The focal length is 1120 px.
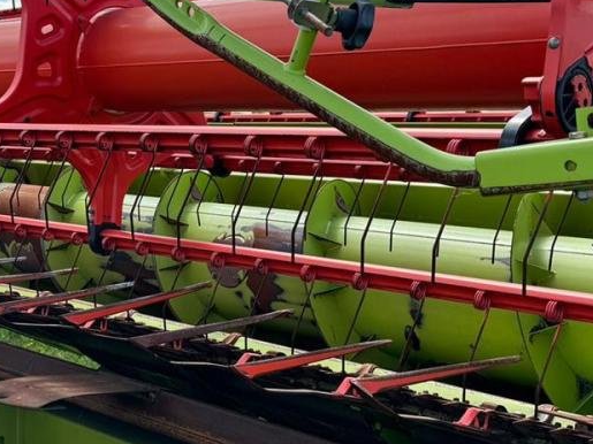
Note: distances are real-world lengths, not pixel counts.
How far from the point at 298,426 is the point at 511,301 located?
123 cm

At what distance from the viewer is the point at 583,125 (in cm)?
180

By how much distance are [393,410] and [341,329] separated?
2.04 feet

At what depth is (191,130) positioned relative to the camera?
2.88 metres

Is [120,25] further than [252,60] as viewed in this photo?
Yes

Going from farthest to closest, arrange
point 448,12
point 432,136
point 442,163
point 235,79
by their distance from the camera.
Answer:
point 235,79 > point 448,12 > point 432,136 > point 442,163

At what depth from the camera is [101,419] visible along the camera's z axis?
11.3ft

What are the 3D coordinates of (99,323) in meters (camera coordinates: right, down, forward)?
(-0.61, 0.32, 3.44)

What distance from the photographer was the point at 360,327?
11.1 ft

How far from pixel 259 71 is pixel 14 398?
1401mm

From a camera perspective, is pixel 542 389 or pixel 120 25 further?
pixel 120 25

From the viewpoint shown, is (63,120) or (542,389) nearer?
(542,389)

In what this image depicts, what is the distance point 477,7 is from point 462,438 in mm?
1082

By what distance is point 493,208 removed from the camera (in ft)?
11.1

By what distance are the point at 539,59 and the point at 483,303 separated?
2.03 feet

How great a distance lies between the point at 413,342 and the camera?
129 inches

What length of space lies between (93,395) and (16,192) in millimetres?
1050

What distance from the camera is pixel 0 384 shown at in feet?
10.3

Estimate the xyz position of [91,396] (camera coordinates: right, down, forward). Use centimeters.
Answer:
(-60, 51, 324)

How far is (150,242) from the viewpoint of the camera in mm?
3086

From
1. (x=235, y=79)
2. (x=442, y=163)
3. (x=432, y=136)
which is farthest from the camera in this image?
(x=235, y=79)

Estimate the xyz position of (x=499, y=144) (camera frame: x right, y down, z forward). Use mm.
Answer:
(379, -147, 2147)

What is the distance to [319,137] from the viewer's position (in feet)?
8.81
